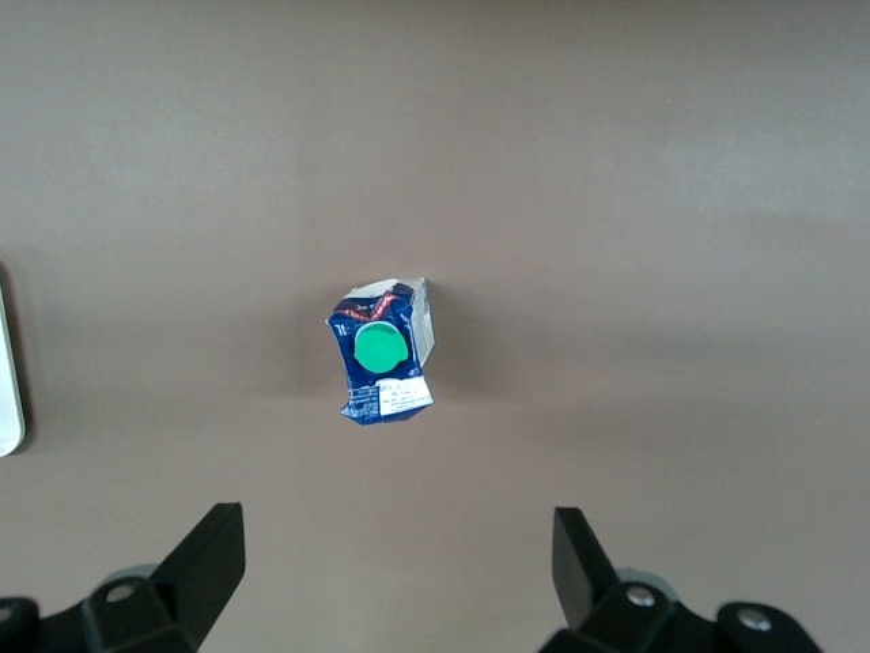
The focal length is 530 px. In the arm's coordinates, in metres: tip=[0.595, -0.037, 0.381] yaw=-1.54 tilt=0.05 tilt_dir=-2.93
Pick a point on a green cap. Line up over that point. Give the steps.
Green cap: at (382, 347)
Spot straight below the gripper: (416, 374)
Offset right in the image: about -0.022 m
Offset up in the image: about 0.019 m
Image right, in the arm's axes = (cos(yaw), sin(yaw)) = (cos(-1.54), sin(-1.54)) = (0.031, -1.000)
Image up, in the arm's axes = (-sin(yaw), cos(yaw)) = (1.000, 0.031)
Move = offset right * image right + offset up * image up = -0.022 * (0.031, -1.000) + 0.019 * (1.000, 0.031) = (0.018, 0.023) m
Goal = tip + move = (0.595, -0.037) + (0.018, 0.023) = (0.613, -0.014) m
Length of the move = sqrt(0.018^2 + 0.023^2) = 0.029 m
Lined up already (within 0.02 m)? 0.029 >= 0.02, so no
